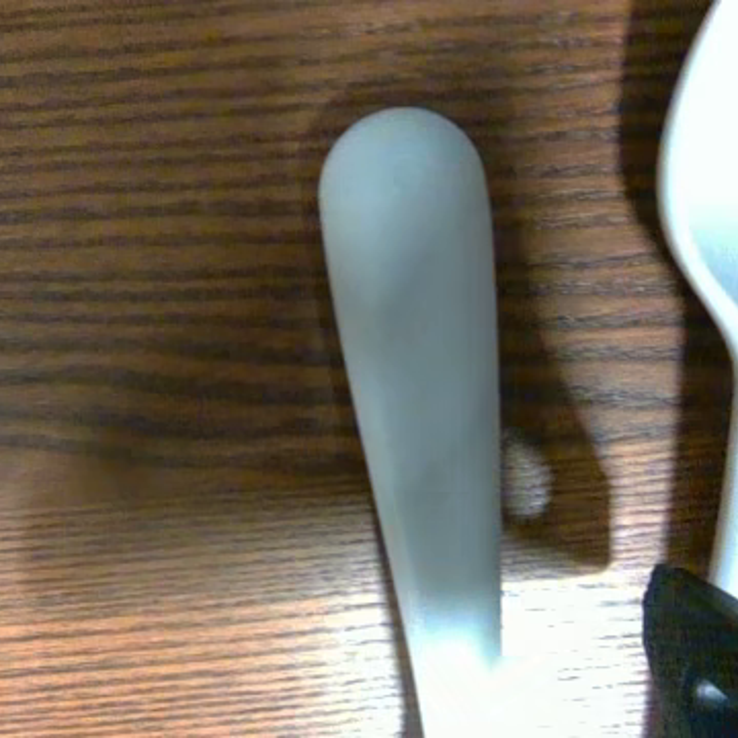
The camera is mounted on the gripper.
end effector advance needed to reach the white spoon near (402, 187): 16 millimetres.
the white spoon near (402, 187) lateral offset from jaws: 15 millimetres right.
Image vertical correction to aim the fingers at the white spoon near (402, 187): Up.
